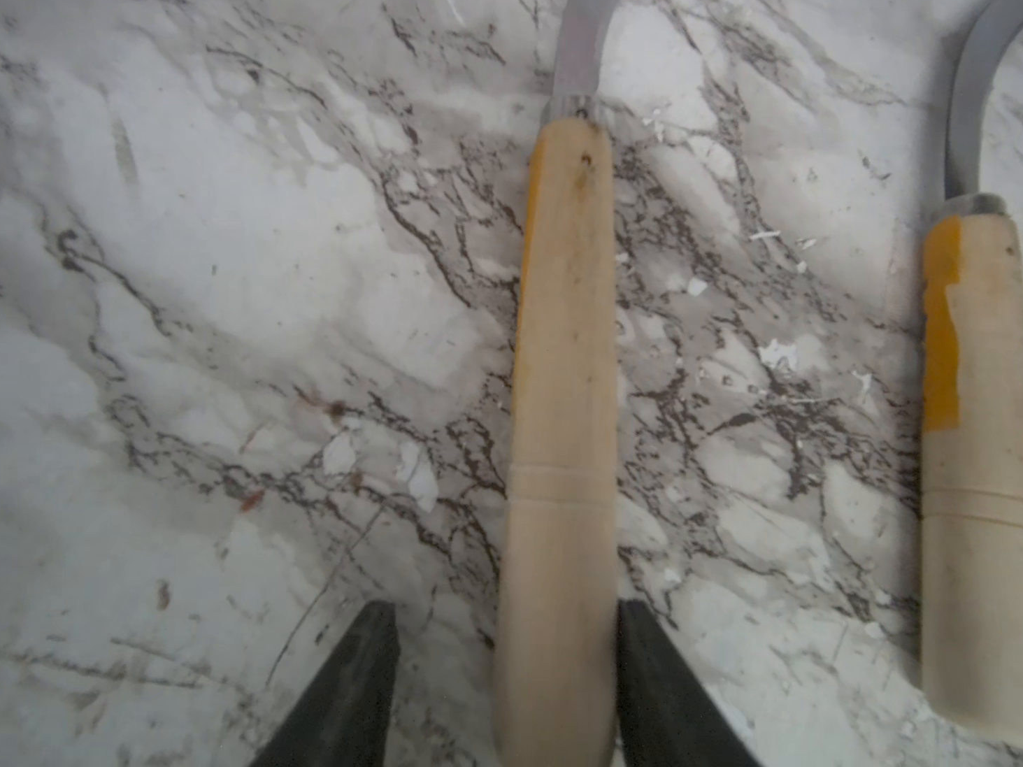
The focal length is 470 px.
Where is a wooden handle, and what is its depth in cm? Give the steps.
Location: (559, 558)
Edge pixels: (512, 442), (615, 443)
Apparent size = sqrt((615 - 512)^2 + (443 - 442)^2) = 103 px
Real size: about 2.1 cm
Depth = focal length * real size / apparent size = 470 * 2.1 / 103 = 9.6 cm
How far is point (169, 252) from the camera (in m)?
0.108
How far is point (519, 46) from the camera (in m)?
0.139
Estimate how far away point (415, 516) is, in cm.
10.6
